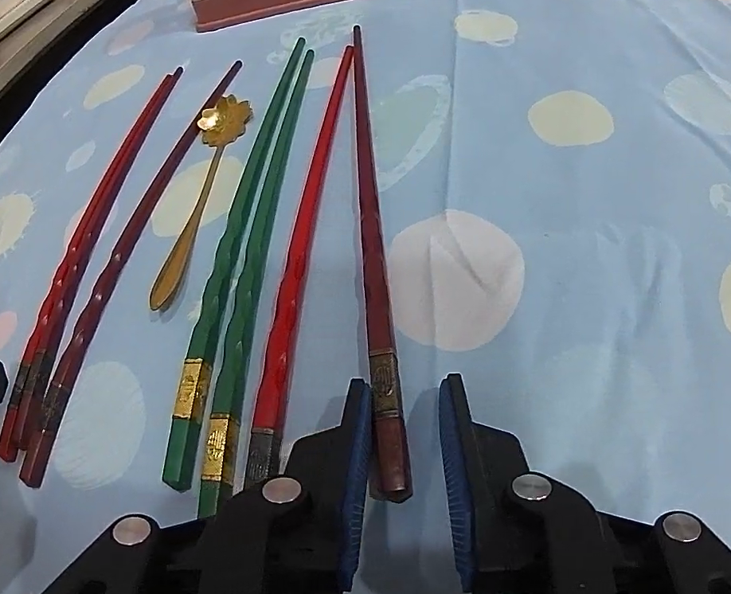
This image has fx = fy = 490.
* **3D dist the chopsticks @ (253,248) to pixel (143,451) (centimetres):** 7.7
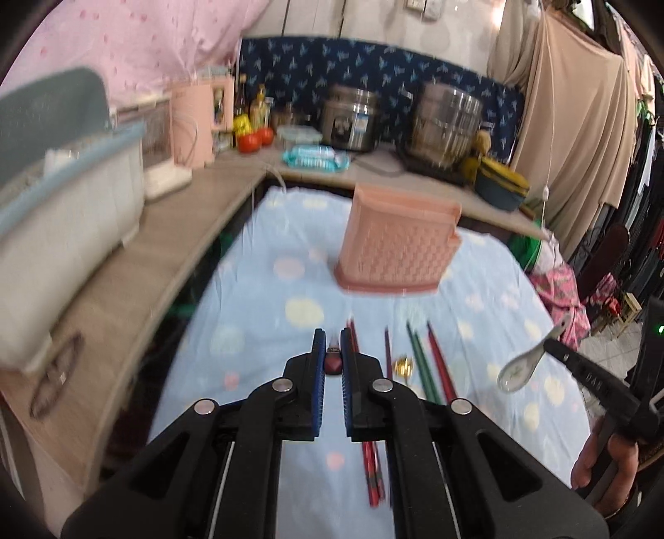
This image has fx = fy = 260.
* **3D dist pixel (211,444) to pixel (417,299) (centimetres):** 39.2
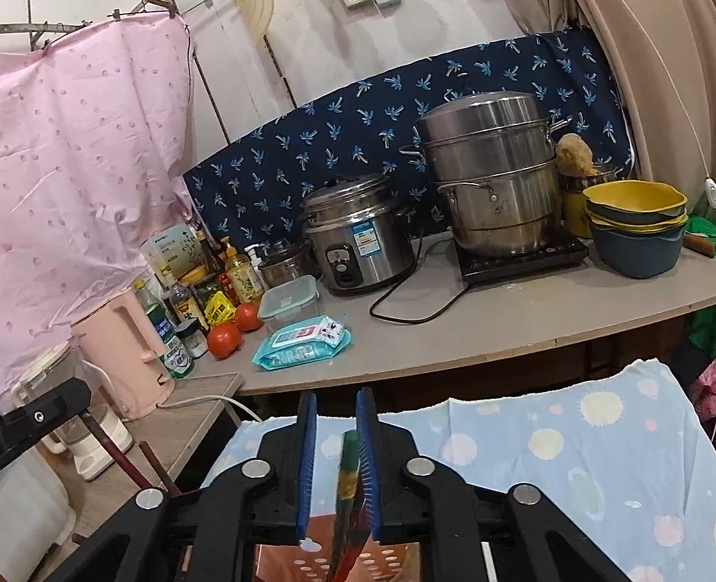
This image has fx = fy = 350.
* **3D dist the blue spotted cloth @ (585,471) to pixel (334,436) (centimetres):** 33.4
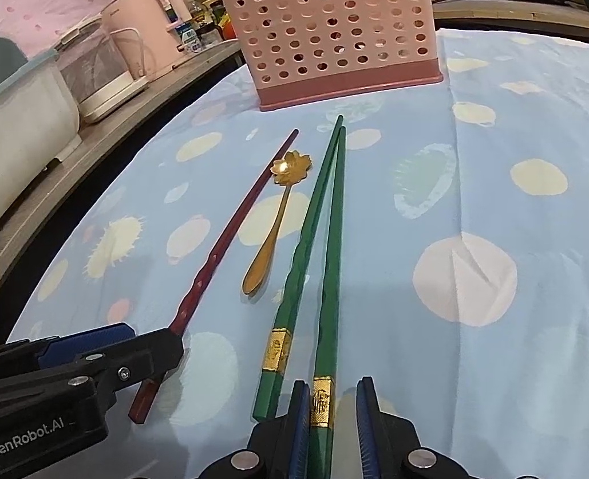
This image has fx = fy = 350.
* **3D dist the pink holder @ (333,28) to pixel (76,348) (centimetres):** 30.9
